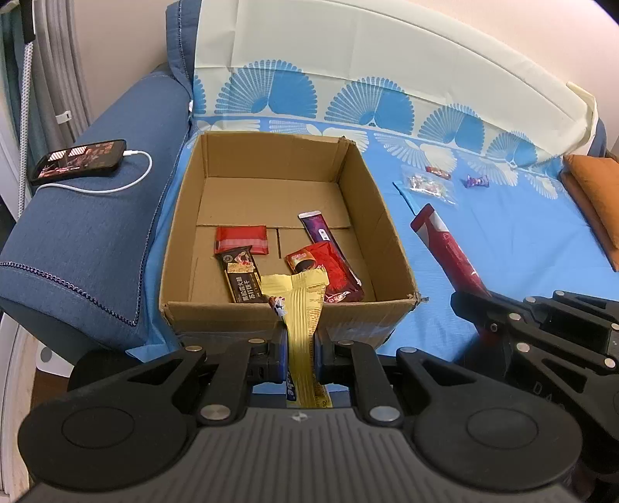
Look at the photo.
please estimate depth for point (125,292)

0.317 m from the camera.

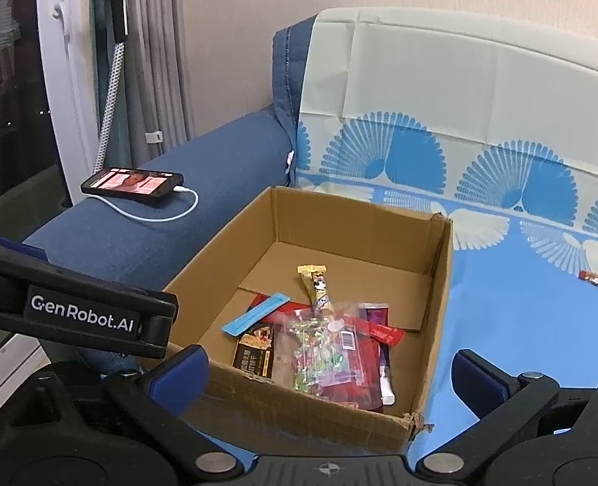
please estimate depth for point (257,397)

0.310 m from the camera.

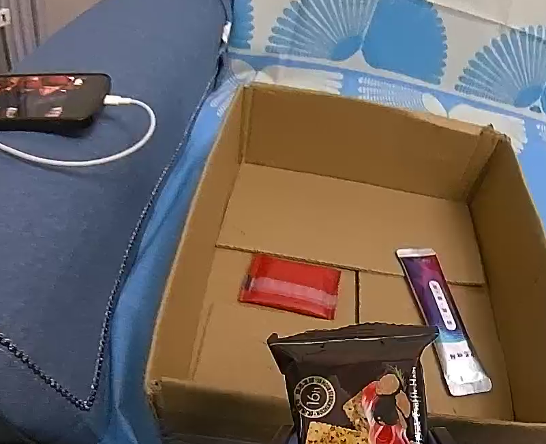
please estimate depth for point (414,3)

0.694 m from the camera.

